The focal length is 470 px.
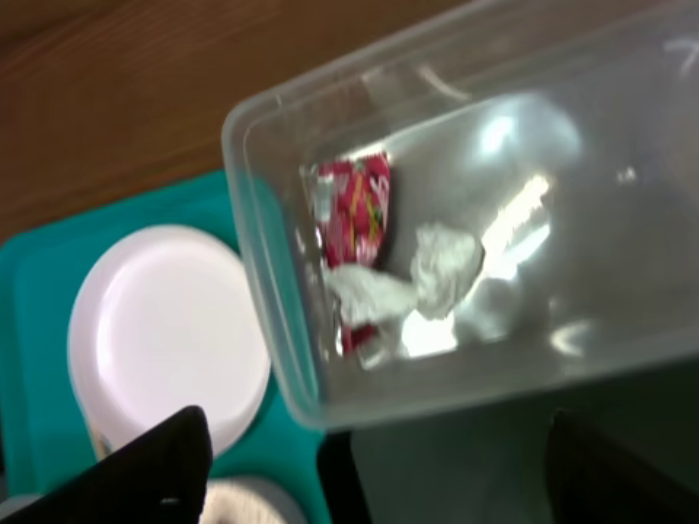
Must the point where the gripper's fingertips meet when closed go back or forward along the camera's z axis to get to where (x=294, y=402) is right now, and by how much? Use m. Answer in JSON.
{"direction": "forward", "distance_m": 0.154}

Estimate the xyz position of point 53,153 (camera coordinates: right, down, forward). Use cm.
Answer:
(-27.5, -10.1, 45.1)

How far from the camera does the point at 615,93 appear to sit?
293mm

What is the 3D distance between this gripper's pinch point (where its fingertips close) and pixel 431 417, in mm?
248

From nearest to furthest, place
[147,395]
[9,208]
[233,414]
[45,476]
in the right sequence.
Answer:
[233,414], [147,395], [45,476], [9,208]

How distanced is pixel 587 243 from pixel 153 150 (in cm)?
35.3

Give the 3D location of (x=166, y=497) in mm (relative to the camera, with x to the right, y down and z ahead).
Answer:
(-30, 39, 80)

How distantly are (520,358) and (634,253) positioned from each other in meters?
0.10

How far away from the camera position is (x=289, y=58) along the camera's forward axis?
14.81 inches

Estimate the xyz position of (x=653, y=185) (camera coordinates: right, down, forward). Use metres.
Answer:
(0.190, -0.048, 0.284)

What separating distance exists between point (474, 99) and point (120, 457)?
1.017 ft

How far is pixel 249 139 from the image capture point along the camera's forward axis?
0.28 metres

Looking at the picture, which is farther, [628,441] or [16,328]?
[16,328]

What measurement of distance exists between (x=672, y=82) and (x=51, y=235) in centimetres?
50.2

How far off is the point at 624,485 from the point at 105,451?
44.3 cm

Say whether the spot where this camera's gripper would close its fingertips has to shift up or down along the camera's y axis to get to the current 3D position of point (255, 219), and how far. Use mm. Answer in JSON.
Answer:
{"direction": "up", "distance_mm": 59}

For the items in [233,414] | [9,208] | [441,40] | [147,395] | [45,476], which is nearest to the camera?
[441,40]

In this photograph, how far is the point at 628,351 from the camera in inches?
8.16

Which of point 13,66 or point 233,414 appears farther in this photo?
point 13,66

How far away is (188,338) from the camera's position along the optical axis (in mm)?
384

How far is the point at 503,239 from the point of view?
313 mm

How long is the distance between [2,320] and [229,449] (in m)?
0.25

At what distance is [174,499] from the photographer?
0.271 feet

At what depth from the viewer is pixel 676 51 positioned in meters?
0.28

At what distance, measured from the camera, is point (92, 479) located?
0.216 ft

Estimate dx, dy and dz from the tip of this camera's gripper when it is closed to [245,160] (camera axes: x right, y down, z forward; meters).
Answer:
(-0.064, -0.093, 0.179)
